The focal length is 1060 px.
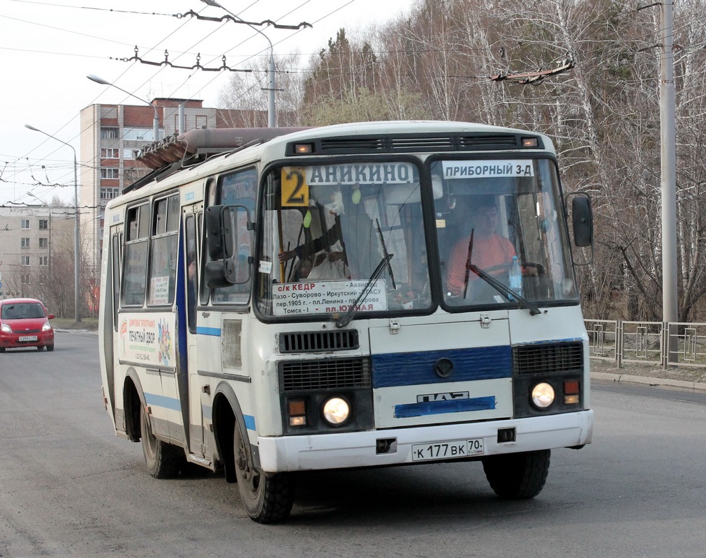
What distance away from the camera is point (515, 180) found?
7250 mm

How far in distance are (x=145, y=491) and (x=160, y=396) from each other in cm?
81

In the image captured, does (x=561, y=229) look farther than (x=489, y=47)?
No

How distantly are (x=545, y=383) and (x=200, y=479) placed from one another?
3978 mm

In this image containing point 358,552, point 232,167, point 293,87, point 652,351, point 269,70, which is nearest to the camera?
point 358,552

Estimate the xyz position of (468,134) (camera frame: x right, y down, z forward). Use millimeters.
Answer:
(788, -980, 7238)

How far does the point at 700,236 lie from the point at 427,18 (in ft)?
104

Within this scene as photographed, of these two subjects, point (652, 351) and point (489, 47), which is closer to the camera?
point (652, 351)

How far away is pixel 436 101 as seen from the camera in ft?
144

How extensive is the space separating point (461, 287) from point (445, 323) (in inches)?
10.9

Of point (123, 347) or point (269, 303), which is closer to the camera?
point (269, 303)

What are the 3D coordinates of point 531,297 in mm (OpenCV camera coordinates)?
(1184, 123, 7082)

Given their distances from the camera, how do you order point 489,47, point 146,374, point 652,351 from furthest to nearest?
point 489,47
point 652,351
point 146,374

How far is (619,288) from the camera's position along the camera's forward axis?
26562 millimetres

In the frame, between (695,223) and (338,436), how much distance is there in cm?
1889

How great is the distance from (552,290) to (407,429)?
1.40 meters

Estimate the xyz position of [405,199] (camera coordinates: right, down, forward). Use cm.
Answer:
(34, -52, 699)

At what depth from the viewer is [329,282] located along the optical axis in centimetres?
679

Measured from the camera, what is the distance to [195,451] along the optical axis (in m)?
8.36

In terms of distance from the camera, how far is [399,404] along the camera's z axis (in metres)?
6.71

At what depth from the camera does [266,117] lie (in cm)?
6394

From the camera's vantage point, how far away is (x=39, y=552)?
6.72m

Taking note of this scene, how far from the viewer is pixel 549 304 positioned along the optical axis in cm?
708
